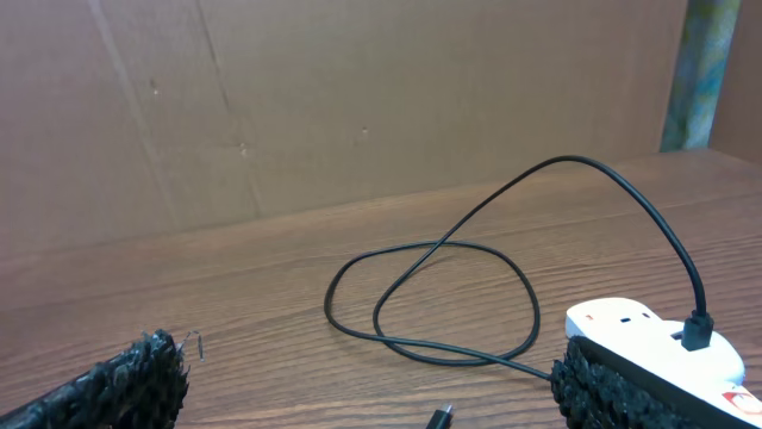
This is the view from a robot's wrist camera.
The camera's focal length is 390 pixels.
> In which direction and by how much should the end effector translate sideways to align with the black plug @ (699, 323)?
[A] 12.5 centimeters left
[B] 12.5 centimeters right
[B]
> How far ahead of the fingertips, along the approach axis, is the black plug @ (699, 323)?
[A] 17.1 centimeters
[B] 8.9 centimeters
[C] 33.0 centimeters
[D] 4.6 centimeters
[D]
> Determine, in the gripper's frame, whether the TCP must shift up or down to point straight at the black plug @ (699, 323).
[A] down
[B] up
[A]
